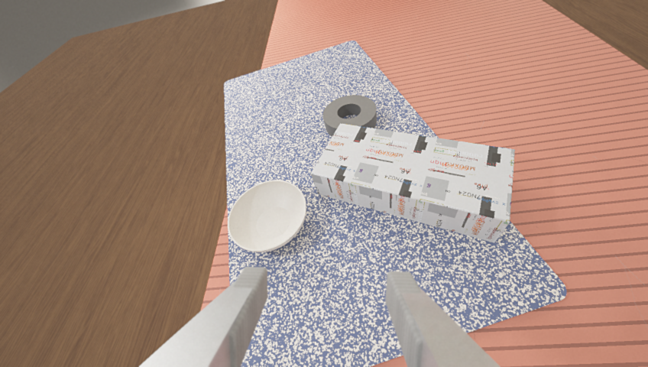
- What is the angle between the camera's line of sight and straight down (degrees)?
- Approximately 39°
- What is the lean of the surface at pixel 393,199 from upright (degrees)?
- Approximately 0°
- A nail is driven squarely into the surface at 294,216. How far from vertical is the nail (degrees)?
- Approximately 27°
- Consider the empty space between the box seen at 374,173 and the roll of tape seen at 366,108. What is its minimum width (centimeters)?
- Approximately 1.1 centimetres
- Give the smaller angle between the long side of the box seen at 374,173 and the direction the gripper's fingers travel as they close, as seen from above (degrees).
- Approximately 23°
